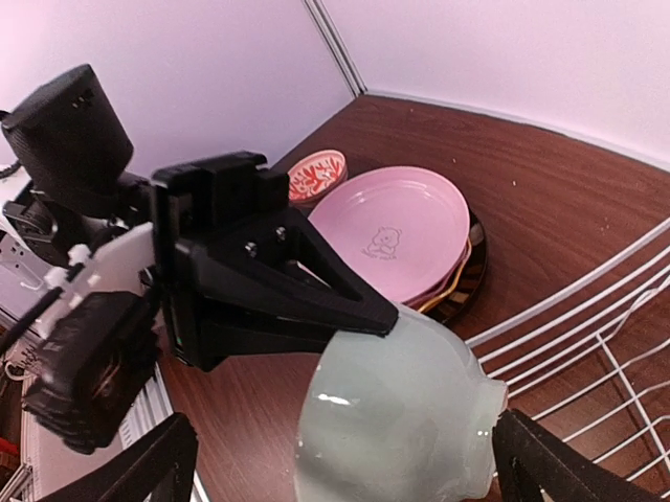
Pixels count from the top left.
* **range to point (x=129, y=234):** 0.133 metres.
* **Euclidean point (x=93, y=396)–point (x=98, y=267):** 0.050 metres.
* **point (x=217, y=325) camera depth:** 0.141 metres.
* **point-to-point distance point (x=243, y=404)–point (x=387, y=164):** 0.429 metres.
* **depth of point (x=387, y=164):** 0.581 metres.
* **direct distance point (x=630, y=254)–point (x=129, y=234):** 0.443 metres.
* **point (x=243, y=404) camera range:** 0.409 metres.
